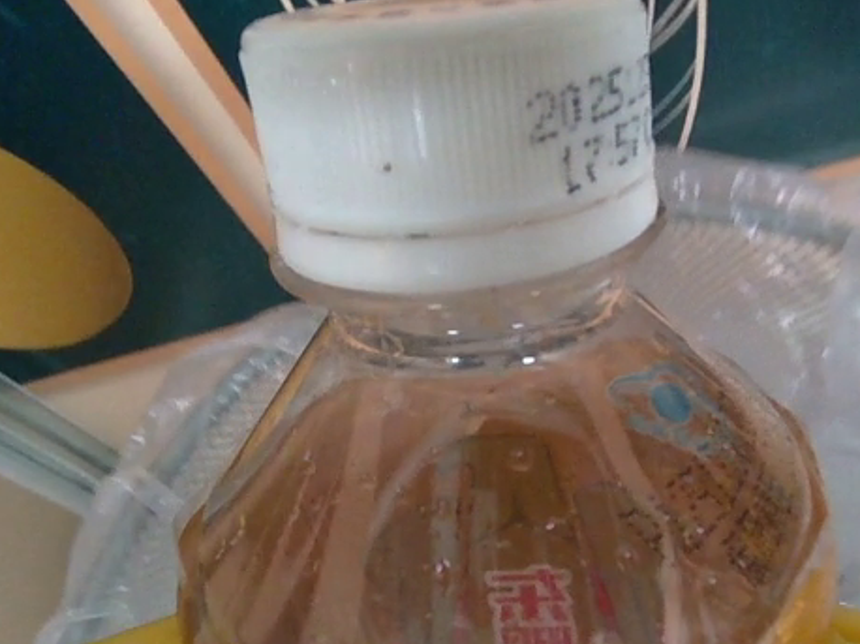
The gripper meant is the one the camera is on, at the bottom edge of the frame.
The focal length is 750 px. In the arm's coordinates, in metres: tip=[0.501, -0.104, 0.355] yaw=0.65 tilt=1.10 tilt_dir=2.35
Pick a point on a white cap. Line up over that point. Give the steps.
White cap: pixel (455, 136)
Spot straight below the gripper: (531, 631)
Offset right in the image ≈ 0.006 m (as if seen from straight overhead; perspective puts the point's pixel left of the landing spot)
Offset up in the image ≈ 0.024 m
Image right, in the arm's axes = (cos(yaw), sin(yaw)) = (cos(0.65), sin(0.65)) = (0.796, 0.605)
Image up, in the arm's axes = (-sin(yaw), cos(yaw)) = (-0.605, 0.796)
Move = offset right · image right + offset up · image up = 0.006 · (0.796, 0.605) + 0.024 · (-0.605, 0.796) = (-0.010, 0.023) m
New position = tip + move = (0.501, -0.104) + (-0.010, 0.023) = (0.491, -0.081) m
Length of the move = √((-0.010)² + 0.023²) = 0.025 m
Lined up already (within 0.02 m)? 0.025 ≥ 0.02, so no
